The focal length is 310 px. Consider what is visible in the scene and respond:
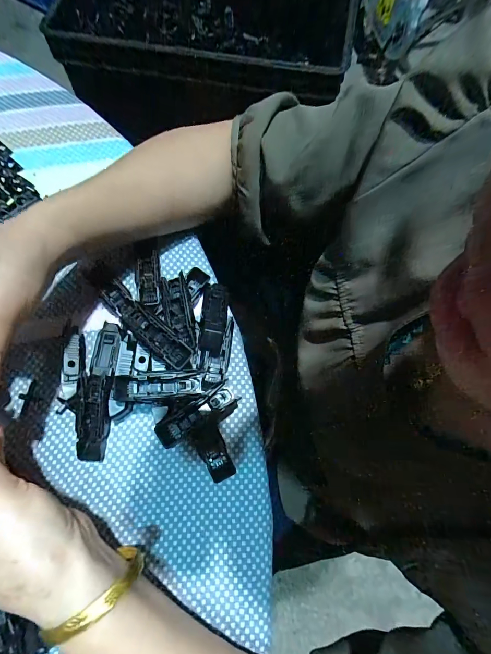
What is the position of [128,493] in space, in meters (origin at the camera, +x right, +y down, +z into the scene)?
(-0.091, 0.130, 0.220)

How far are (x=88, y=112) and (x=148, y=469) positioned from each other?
373 millimetres

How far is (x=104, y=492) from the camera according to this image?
0.22 m

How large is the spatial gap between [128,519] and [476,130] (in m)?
0.33

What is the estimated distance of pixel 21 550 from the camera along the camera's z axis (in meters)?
0.12

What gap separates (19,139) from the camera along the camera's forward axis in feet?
1.06

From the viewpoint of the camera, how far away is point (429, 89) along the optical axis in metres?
0.19

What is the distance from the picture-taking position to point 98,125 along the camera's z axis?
0.34 m

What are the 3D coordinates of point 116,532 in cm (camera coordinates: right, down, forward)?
(-9.8, 15.5, 21.0)

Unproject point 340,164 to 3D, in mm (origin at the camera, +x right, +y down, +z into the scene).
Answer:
(67, -115, 251)

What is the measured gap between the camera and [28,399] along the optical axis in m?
0.23

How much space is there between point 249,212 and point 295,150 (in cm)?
6.3

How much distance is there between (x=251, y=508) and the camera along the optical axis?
0.23 metres

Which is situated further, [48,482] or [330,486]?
[330,486]

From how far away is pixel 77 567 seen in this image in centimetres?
13.0

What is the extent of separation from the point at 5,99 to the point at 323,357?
43.7 cm

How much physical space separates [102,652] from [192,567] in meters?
0.09

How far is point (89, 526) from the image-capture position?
0.16 meters

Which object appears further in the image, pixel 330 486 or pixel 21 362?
pixel 330 486

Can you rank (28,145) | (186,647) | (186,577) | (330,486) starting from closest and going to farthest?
(186,647) → (186,577) → (28,145) → (330,486)

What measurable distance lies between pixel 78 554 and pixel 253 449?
140mm

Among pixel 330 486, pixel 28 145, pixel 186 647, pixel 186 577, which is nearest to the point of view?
pixel 186 647

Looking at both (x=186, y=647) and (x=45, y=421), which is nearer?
(x=186, y=647)
